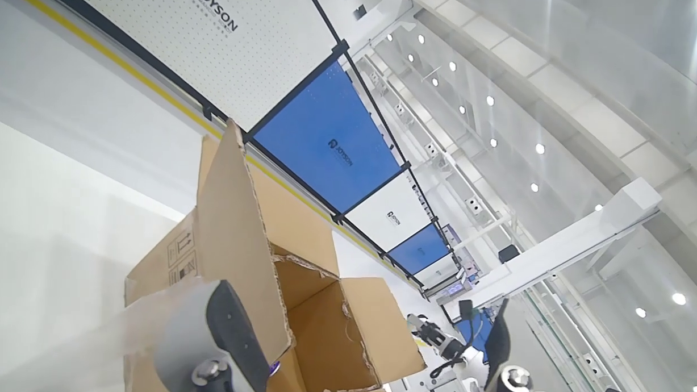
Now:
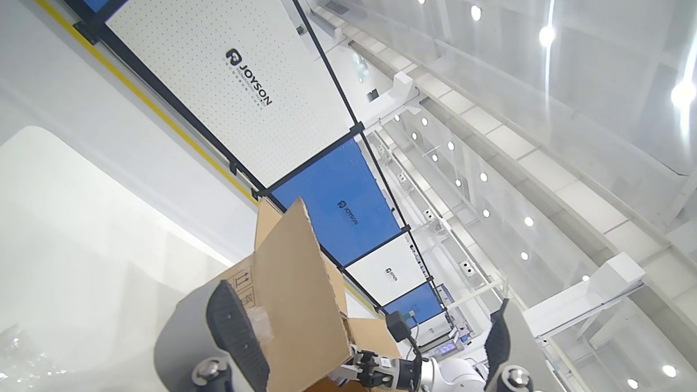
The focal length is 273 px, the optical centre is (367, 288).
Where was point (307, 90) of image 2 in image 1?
[277, 7]
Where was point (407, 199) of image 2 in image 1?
[406, 134]
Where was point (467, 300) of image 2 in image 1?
[474, 239]
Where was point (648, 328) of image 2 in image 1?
[662, 257]
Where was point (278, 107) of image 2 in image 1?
[246, 32]
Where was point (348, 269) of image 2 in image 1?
[347, 215]
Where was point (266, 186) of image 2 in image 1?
[246, 129]
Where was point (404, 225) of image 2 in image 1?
[404, 163]
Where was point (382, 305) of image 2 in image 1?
[386, 251]
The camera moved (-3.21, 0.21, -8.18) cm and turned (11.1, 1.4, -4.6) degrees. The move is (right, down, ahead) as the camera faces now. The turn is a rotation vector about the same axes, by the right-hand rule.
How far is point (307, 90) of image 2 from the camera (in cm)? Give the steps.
Match in image 1: (277, 7)
Lens distortion: too large to triangulate
Depth ≈ 202.3 cm
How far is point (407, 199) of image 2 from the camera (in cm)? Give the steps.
Match in image 1: (406, 134)
Lens distortion: small
Without the rotation = (406, 134) rotated by (-11.1, -1.4, 4.6) degrees = (405, 201)
Shift in x = 405 − 407 = -2 px, too small to triangulate
Depth ≈ 726.8 cm
